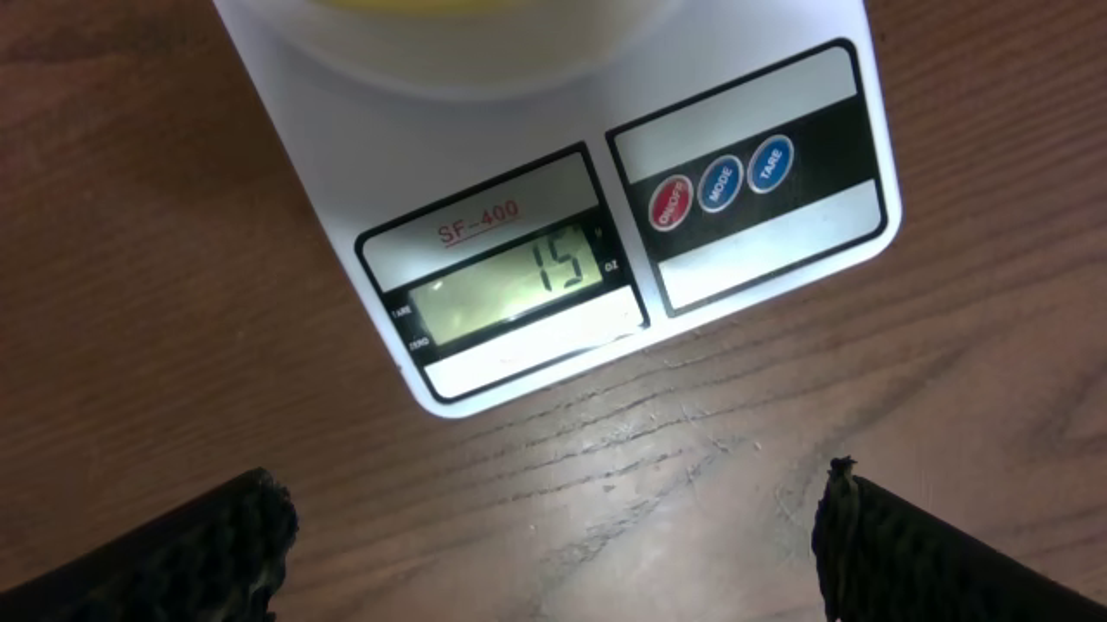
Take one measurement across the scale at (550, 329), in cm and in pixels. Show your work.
Physical span: about 16.2 cm
Opposite edges: (315, 209), (903, 209)
Span in the image = 903 - 315 = 588 px
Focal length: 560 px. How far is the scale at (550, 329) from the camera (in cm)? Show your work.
Depth = focal length * physical span / span in the image = 560 * 16.2 / 588 = 15.4 cm
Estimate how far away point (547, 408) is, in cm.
18.6
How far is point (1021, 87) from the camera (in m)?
0.17
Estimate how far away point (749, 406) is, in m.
0.19
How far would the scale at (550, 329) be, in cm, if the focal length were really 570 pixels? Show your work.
Depth = focal length * physical span / span in the image = 570 * 16.2 / 588 = 15.7 cm
